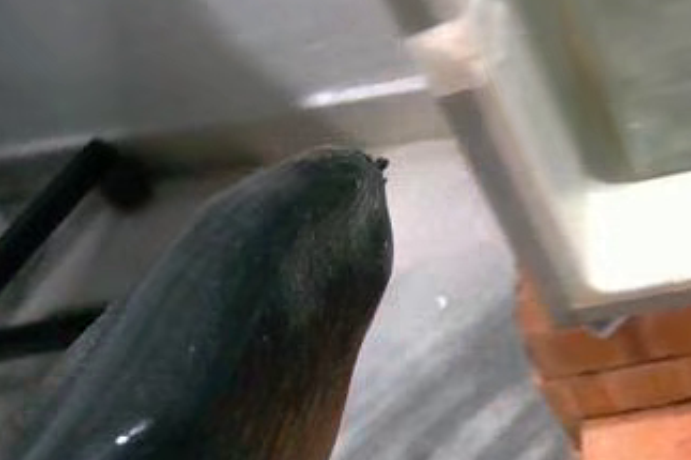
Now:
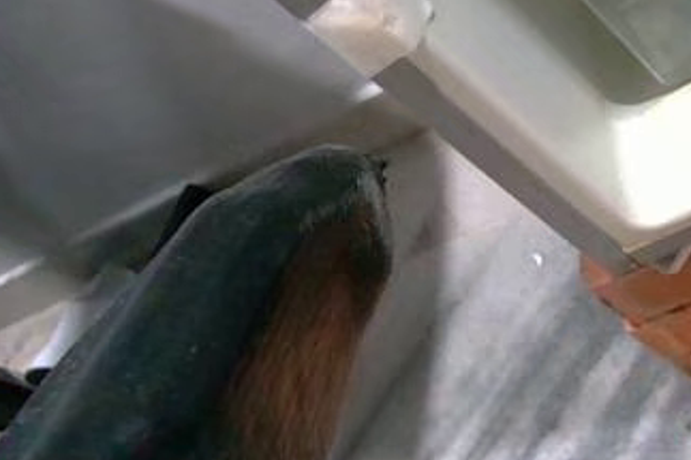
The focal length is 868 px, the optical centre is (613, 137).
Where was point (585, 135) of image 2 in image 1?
[569, 195]
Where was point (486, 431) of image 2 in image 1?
[351, 454]
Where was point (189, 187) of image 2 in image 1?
[95, 142]
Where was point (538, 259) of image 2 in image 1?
[442, 302]
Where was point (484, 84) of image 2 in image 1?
[519, 131]
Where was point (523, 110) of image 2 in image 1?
[537, 161]
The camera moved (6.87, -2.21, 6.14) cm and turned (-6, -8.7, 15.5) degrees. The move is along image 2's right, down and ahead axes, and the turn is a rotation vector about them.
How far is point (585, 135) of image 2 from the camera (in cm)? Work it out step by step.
Match in image 1: (569, 195)
Lens distortion: small
Corrected for the turn = (569, 195) rotated by (6, 8.7, -15.5) degrees = (705, 97)
Disparity in x = 705 - 585 = 120 px
Pixels from centre = 705 - 613 = 92 px
Depth = (focal length * move right - pixels from centre * move ahead) / disparity = (868 * 6.87 - 92 * 6.14) / 120 = (5963.16 - 564.88) / 120 = 5398.28 / 120 = 45.0 cm
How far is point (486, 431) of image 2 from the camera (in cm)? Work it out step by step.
Match in image 1: (351, 454)
Lens distortion: small
Corrected for the turn = (351, 454) rotated by (6, 8.7, -15.5) degrees = (570, 386)
Disparity in x = 570 - 486 = 84 px
Pixels from centre = 570 - 613 = -43 px
Depth = (focal length * move right - pixels from centre * move ahead) / disparity = (868 * 6.87 - (-43) * 6.14) / 84 = (5963.16 - (-264.02)) / 84 = 6227.18 / 84 = 74.1 cm
